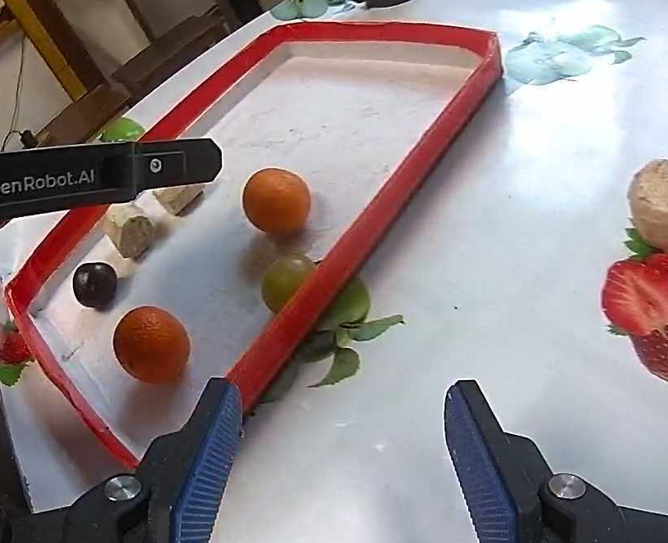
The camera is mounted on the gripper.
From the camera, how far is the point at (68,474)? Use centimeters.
21.0 cm or so.
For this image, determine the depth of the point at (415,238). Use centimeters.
I'd say 23.4 cm.
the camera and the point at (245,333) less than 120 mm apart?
No.
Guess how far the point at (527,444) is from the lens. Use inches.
That's 3.6 in.
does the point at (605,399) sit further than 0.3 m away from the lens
No.
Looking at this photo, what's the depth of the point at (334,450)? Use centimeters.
Depth: 18.4 cm.
